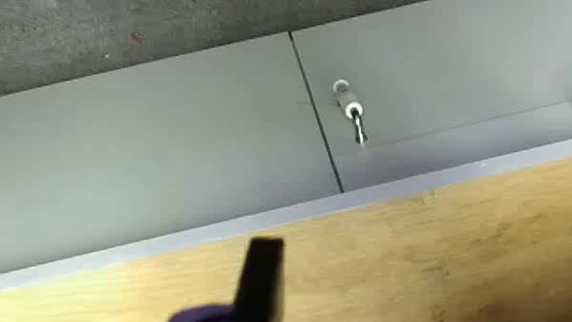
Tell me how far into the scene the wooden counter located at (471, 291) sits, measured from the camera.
57.8 centimeters
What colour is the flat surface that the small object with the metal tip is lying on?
It is grey.
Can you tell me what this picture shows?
A small white and clear object with a shiny metal tip lies on a smooth grey surface beside a light wooden one, with a blurry dark gripper part at the bottom.
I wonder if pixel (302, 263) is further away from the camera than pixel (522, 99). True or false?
false
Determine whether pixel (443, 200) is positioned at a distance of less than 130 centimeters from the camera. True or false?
true
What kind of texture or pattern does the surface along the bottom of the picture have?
Light wood grain
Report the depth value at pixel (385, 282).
57.0 centimeters
